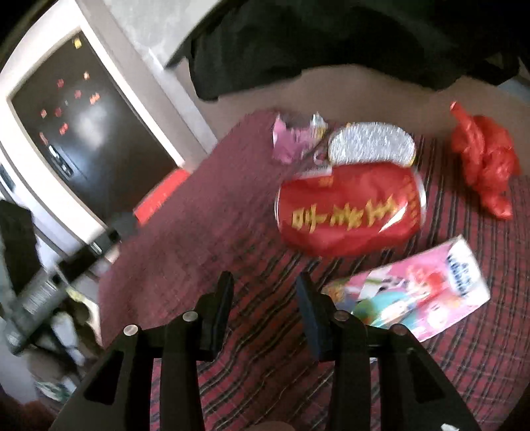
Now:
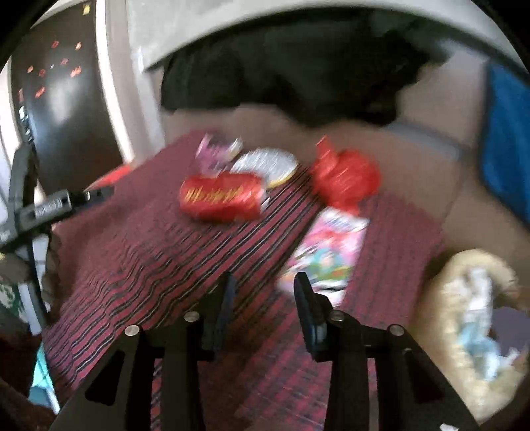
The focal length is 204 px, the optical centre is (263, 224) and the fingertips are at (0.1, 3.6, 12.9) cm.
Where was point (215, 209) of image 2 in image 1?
[357, 240]
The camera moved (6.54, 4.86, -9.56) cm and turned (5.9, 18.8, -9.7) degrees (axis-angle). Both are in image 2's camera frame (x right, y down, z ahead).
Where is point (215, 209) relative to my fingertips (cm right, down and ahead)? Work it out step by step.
Same point in image 1: (357, 240)
Lens distortion: small
Corrected for the turn = (357, 240) rotated by (-5.9, -18.8, 9.7) degrees = (280, 268)
Disparity in x = 280 - 215 = 65 px
Pixels from centre = 280 - 263 = 17 px
Depth = (focal length * move right - pixels from centre * move ahead) / disparity = (204 * 6.54 - 17 * (-9.56)) / 65 = (1334.16 - (-162.52)) / 65 = 1496.68 / 65 = 23.0 cm
Right of the camera: about -5.5 cm
Down from the camera: about -1.8 cm
Offset = (right, down, depth) - fingertips = (-5.5, -1.8, 23.0) - (0.1, 3.6, 12.9) = (-5.6, -5.4, 10.1) cm
Would closing now pinch that exact spot? no
